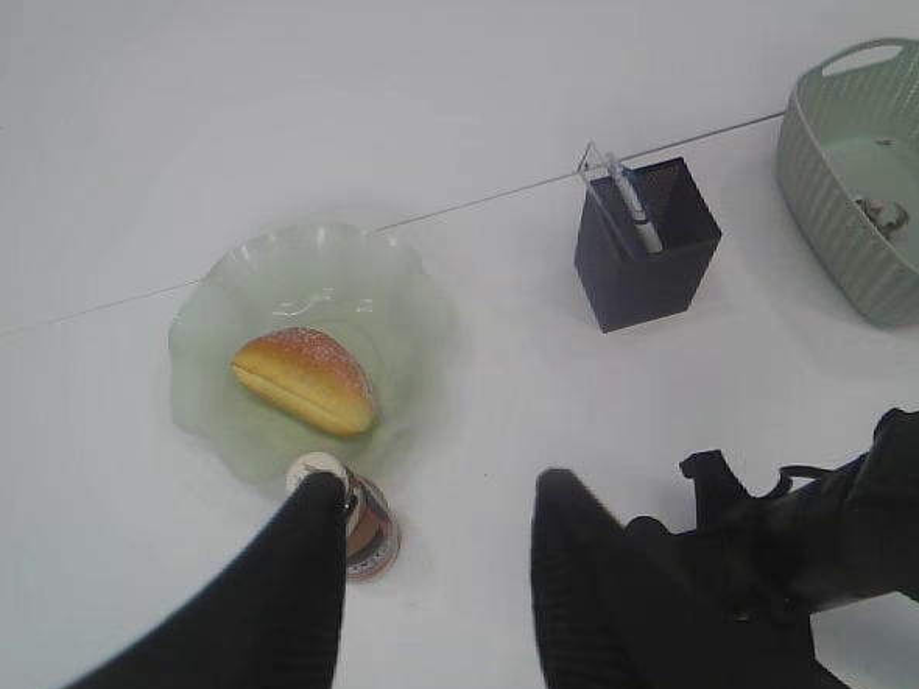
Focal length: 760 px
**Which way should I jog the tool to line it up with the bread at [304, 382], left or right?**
Should be left.

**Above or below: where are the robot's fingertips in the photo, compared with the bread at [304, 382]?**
The robot's fingertips appear below the bread at [304, 382] in the photo.

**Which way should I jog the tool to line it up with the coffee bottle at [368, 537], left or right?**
Should be left.

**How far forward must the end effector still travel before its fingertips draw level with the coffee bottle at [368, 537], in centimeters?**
28.3 centimeters or so.

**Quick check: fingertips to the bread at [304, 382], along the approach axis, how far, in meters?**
I'd say 0.395 meters.

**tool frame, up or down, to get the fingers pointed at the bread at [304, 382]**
It's down.

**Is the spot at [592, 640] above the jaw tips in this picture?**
No.

